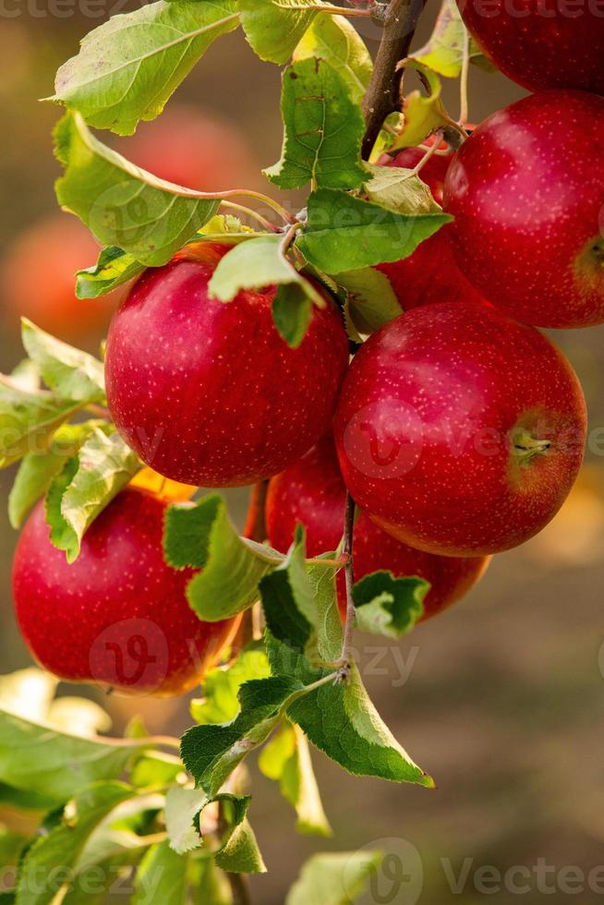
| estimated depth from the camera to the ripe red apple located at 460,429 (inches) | 18.6 |
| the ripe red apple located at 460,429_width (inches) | 3.0 |
